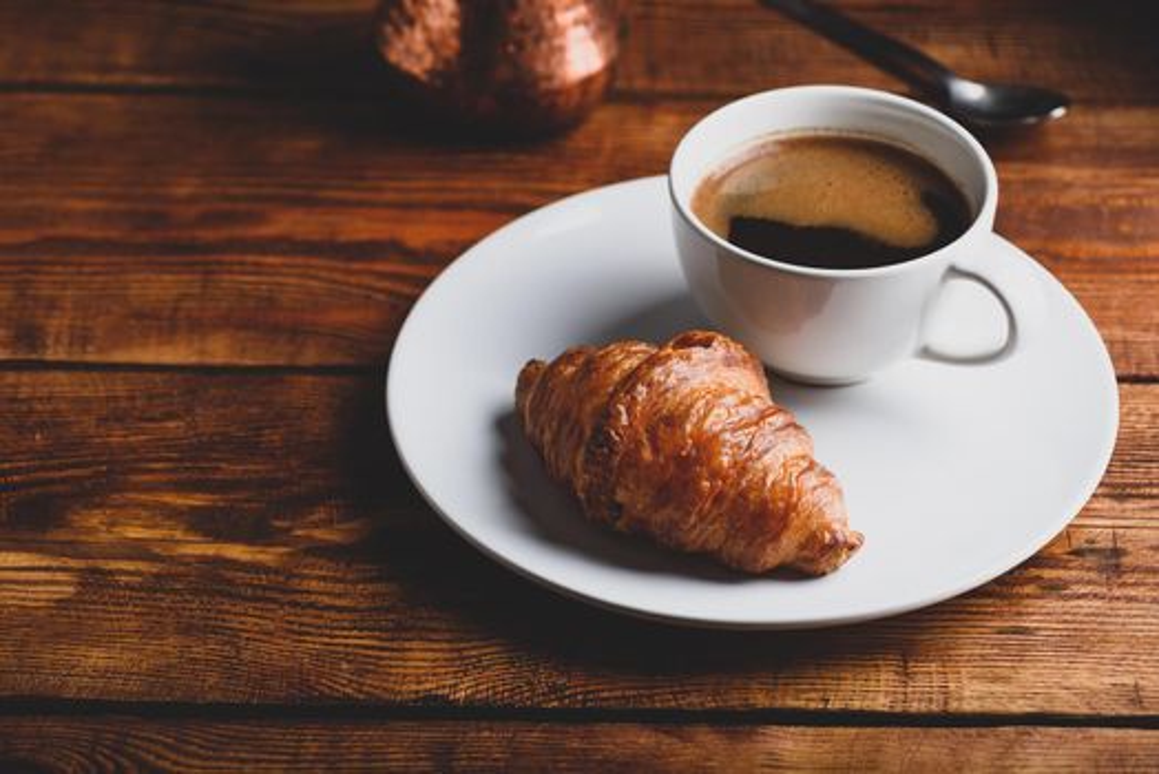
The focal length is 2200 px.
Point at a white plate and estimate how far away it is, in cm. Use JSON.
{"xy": [879, 436], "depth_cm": 67.4}
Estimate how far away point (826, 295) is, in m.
0.657
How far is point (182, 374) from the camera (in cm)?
73.0
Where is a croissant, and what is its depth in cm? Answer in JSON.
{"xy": [688, 452], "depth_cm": 62.4}
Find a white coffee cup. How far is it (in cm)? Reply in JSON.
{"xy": [837, 299], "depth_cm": 65.8}
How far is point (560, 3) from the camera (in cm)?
79.9
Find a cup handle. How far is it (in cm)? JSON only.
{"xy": [1005, 297], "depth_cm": 67.2}
